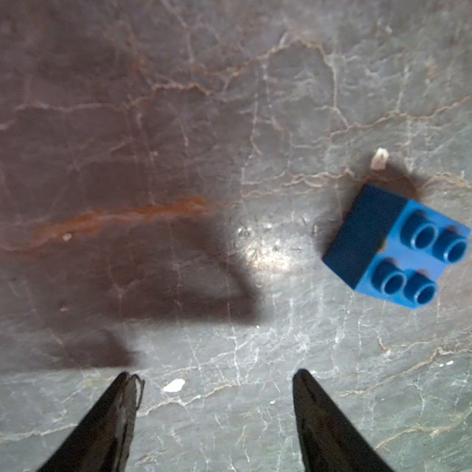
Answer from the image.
Prompt: Need the left-right offset of the brick seen at (397, 245) wrt the fingertips.
a: right 5.8 cm
b: left 5.8 cm
Response: a

Prompt: How much does the wrist need to advance for the fingertips to be even with the brick seen at (397, 245) (centimetres)?
Response: 1.1 cm

Prompt: Up-down offset from the TCP line to the brick seen at (397, 245), per the wrist camera?
a: up 4.8 cm
b: down 4.8 cm
Response: a

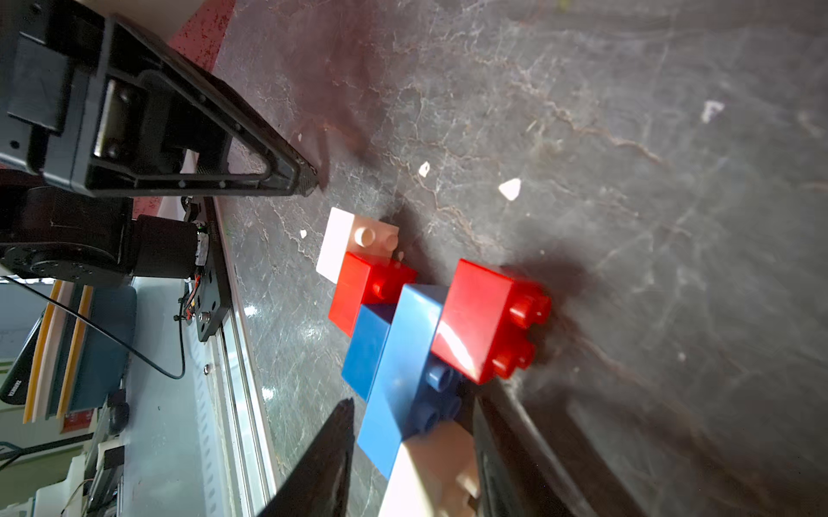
Prompt: Need the left-right offset of the white brick seen at (341, 238) wrt the fingertips.
a: left 3.3 cm
b: right 3.3 cm
Response: a

Prompt: How much does the wrist need to advance for the fingertips to be even with the white brick seen at (341, 238)?
a: 11.9 cm
b: 1.8 cm
c: 3.4 cm
d: 6.3 cm
Response: d

Prompt: Up-down offset from the TCP line to the red brick seen at (359, 287), per the wrist camera (centimetres)?
Response: up 1.9 cm

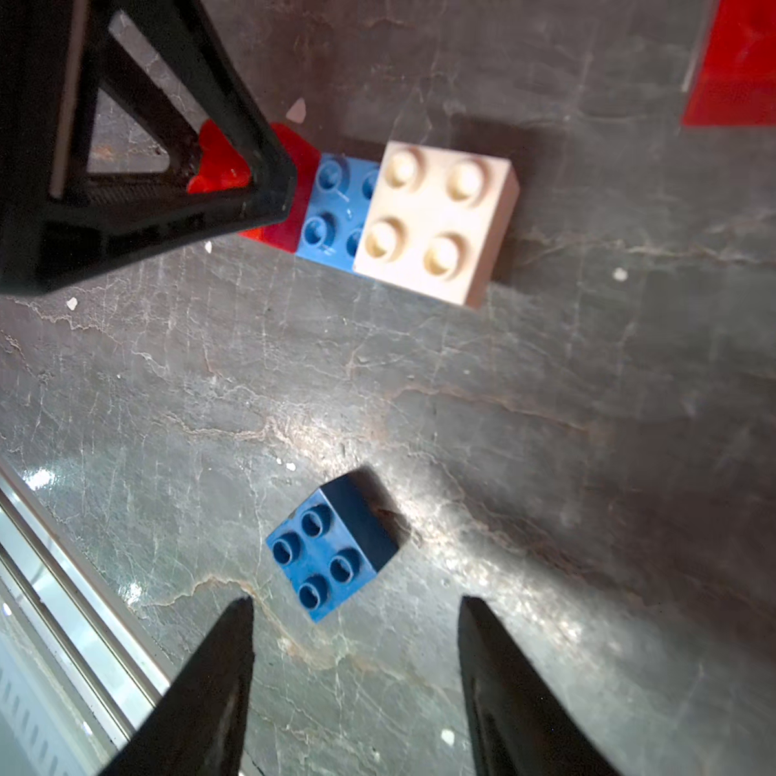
Prompt: Need the left-right offset of the small blue brick seen at (332, 548) wrt the fingertips. Measure in centimetres.
Response: left 0.7 cm

Prompt: How much does the wrist need to advance for the fingertips to be even with the small blue brick seen at (332, 548)?
a: 8.8 cm
b: 4.3 cm
Response: b

